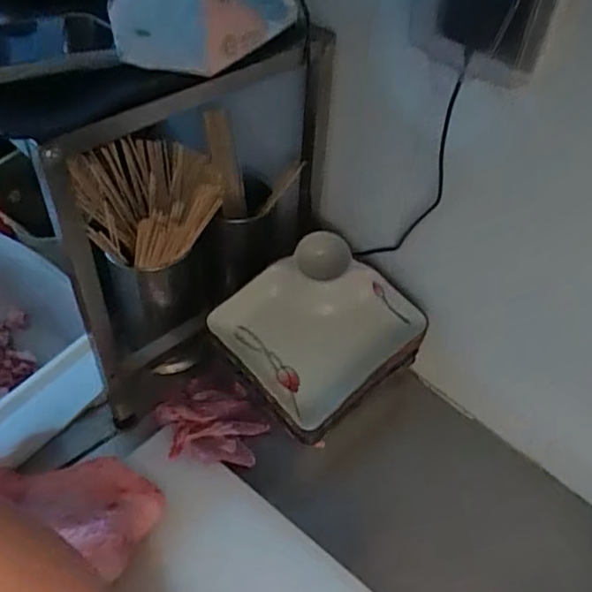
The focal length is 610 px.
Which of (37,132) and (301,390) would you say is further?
(301,390)

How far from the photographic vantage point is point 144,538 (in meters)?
0.554

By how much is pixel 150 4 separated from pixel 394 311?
37.8cm

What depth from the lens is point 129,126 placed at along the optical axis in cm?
47.3

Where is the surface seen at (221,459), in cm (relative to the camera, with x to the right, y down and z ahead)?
(-7.7, 17.0, 62.6)

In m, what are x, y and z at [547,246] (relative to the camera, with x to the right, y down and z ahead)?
(0.248, -0.048, 0.598)

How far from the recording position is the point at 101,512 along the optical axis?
55.3 centimetres

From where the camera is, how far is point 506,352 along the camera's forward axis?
661mm

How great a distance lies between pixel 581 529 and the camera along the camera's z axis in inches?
24.80

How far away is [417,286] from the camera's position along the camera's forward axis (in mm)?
658

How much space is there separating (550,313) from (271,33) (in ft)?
1.301

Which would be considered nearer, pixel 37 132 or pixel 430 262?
pixel 37 132

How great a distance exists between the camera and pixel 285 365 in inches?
25.88

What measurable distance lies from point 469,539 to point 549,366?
0.213 metres

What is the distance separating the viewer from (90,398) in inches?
26.53

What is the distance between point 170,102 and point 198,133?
5.68 inches

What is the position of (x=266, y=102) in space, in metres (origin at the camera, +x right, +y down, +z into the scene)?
(-0.030, -0.193, 0.606)

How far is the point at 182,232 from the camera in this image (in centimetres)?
59.5

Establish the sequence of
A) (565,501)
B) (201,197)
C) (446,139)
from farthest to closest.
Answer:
(565,501)
(201,197)
(446,139)

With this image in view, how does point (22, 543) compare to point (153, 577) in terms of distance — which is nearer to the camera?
point (22, 543)

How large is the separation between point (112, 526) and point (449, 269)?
41.1 centimetres

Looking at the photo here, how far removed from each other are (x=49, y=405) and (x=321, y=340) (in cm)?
28.8

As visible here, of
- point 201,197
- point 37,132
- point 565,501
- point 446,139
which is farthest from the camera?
point 565,501
